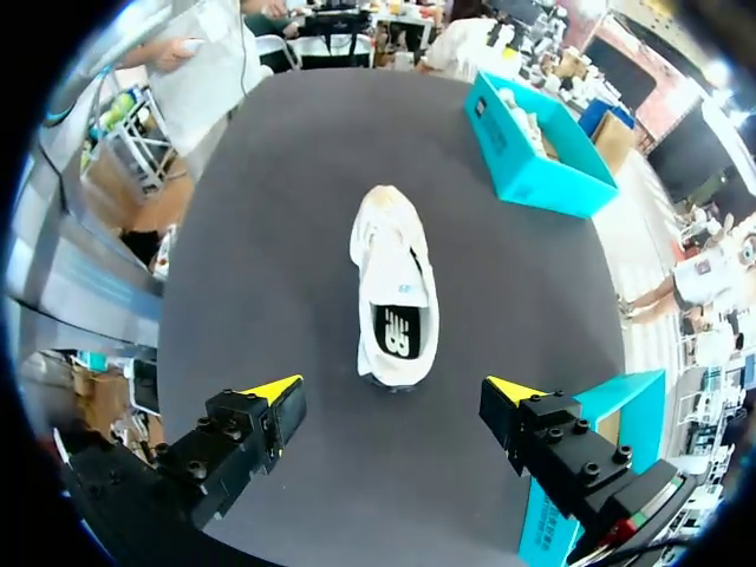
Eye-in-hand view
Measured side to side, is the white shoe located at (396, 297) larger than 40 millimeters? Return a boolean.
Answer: true
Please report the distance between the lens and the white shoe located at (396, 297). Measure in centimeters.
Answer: Roughly 26.5 centimeters.
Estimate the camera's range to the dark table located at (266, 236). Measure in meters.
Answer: The dark table located at (266, 236) sits about 0.363 meters away.
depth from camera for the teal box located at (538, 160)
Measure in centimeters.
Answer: Its depth is about 32.8 centimeters.
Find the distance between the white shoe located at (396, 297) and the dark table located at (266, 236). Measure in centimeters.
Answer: I get 25.2 centimeters.
